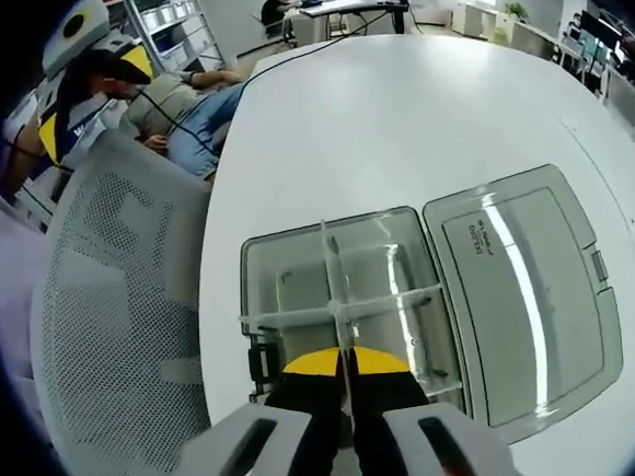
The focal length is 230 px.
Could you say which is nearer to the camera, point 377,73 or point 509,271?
point 509,271

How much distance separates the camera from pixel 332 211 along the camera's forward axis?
202 mm

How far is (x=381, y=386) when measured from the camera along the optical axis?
0.225 ft

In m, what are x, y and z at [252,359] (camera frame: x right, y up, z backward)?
(-0.040, -0.072, -0.120)

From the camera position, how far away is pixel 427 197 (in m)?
0.187

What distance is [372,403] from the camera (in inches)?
2.32

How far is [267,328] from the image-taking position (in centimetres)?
14.7

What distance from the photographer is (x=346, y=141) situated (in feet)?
0.791

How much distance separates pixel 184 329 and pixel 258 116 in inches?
12.17

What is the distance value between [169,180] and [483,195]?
0.314 meters

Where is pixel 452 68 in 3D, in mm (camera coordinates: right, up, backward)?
(252, 338, -300)

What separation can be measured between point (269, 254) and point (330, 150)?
0.465 ft

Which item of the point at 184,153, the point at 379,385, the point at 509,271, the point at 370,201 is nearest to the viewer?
the point at 379,385

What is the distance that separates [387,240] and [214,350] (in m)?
0.170

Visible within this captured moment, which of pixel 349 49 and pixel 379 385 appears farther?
pixel 349 49

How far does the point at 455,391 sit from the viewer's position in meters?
0.084

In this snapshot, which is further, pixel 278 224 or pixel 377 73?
pixel 377 73

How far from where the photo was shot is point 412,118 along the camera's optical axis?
0.240 metres

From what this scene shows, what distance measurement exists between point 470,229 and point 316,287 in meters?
0.117

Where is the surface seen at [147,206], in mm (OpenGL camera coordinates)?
(-193, 37, -207)

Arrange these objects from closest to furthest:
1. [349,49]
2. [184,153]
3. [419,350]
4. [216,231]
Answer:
[419,350] < [216,231] < [349,49] < [184,153]

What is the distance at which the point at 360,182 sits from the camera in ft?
0.689

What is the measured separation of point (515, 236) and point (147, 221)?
0.327 metres
